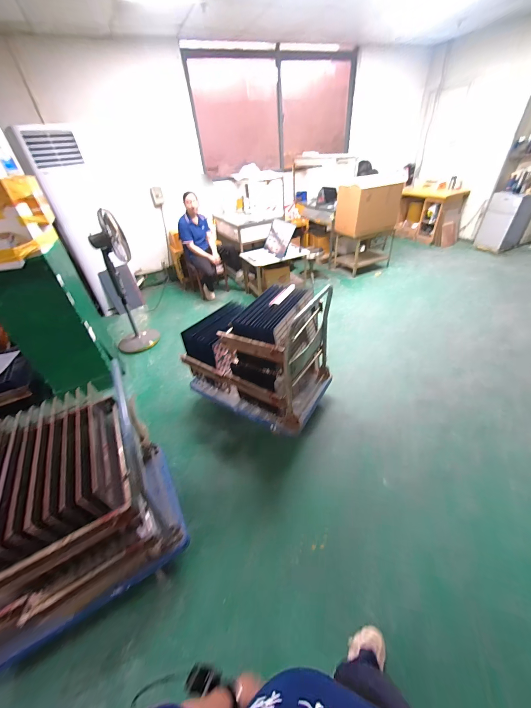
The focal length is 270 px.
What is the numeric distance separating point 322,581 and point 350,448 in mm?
633

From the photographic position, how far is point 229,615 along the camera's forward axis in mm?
1042

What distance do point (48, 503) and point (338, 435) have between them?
131.7 centimetres

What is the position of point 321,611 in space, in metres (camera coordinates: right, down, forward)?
(0.217, 1.002, 1.036)

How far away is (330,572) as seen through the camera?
1.124m

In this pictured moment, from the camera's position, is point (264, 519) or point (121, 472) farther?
point (264, 519)

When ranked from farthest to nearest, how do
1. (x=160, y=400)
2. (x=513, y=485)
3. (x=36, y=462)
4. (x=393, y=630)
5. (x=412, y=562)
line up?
1. (x=160, y=400)
2. (x=513, y=485)
3. (x=412, y=562)
4. (x=393, y=630)
5. (x=36, y=462)

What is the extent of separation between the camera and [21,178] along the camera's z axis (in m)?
1.464

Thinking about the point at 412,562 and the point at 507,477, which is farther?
the point at 507,477

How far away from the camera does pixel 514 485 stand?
4.575 feet

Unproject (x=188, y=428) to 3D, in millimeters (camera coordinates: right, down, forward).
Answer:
(-508, 491, 1751)

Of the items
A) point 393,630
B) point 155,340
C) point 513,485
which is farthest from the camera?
point 155,340

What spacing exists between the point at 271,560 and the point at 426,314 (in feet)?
7.845

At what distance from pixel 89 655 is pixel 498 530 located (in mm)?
1784

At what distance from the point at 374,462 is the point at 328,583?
620 millimetres

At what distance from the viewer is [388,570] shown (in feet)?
3.725

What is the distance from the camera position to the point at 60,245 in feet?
5.808

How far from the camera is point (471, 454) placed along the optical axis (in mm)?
1559

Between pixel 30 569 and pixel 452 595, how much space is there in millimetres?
1492

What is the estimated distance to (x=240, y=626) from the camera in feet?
3.353

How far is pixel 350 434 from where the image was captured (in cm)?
157.9

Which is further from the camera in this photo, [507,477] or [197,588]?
[507,477]

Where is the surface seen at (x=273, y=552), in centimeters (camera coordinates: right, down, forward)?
(3.8, 89.3, 119.2)
